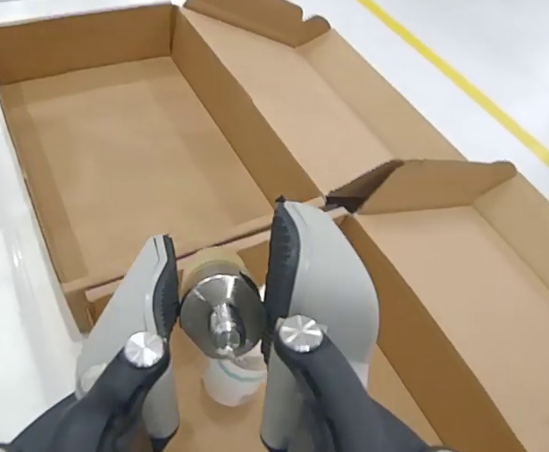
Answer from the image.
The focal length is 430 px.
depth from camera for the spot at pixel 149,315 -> Around 0.10 m.
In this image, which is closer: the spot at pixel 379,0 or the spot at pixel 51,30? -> The spot at pixel 51,30.
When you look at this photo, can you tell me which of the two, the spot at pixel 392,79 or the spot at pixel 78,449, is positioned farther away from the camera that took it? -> The spot at pixel 392,79.
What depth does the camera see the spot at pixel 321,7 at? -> Around 1.97 m.
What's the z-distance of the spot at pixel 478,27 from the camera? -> Around 2.19 m.
